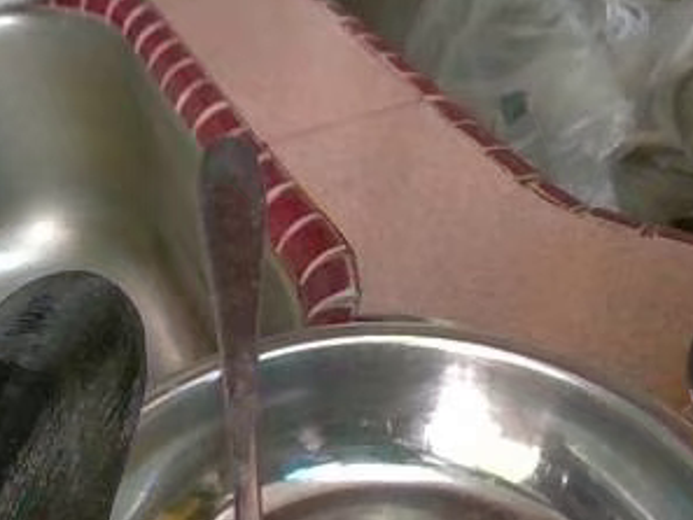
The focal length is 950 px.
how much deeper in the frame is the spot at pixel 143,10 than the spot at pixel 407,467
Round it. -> 21 cm
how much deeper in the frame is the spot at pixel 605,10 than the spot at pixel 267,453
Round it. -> 37 cm
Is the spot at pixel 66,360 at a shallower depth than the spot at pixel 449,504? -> yes
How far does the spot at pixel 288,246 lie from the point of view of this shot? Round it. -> 29 cm
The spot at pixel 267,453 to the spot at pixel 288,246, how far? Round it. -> 10 cm
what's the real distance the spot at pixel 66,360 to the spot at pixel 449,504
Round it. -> 13 cm
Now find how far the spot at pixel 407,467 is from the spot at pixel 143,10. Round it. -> 28 cm
